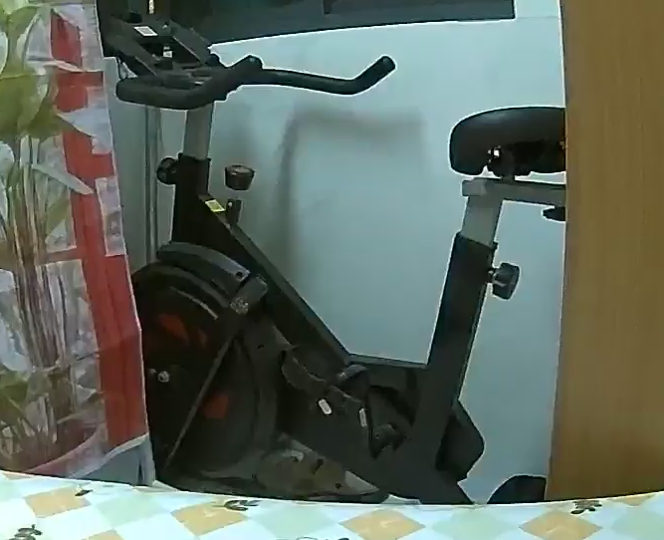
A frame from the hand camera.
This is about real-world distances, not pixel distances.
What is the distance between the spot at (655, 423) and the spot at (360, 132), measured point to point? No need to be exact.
Best guess: 3 ft.
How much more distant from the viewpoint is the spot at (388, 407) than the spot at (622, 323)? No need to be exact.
Estimated 2 ft.
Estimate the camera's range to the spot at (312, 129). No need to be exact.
I'd estimate 5 ft.
